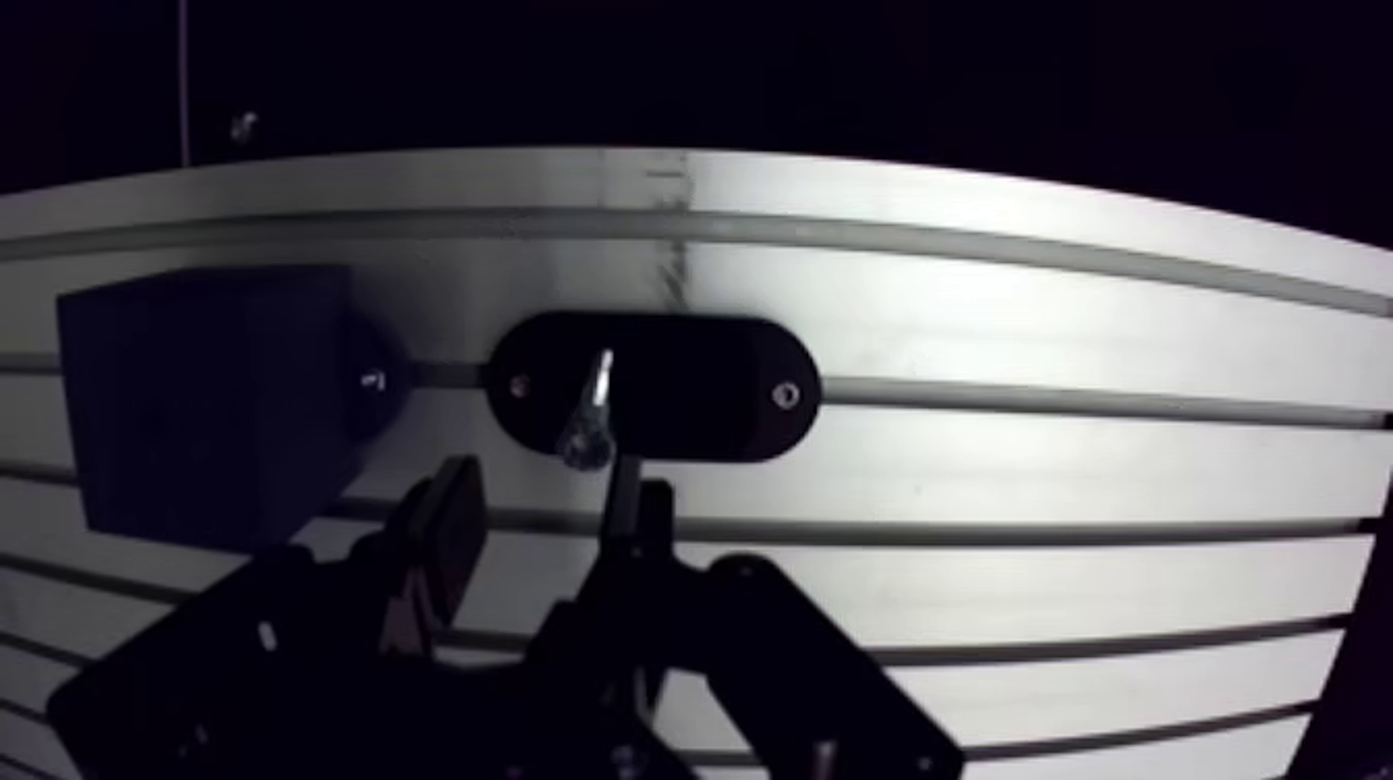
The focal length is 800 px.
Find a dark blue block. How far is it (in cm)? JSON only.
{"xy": [206, 345], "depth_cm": 18.1}
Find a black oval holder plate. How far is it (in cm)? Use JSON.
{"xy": [714, 374], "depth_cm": 24.1}
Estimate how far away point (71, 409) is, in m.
0.186
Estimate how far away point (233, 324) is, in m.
0.180
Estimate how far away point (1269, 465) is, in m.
0.257
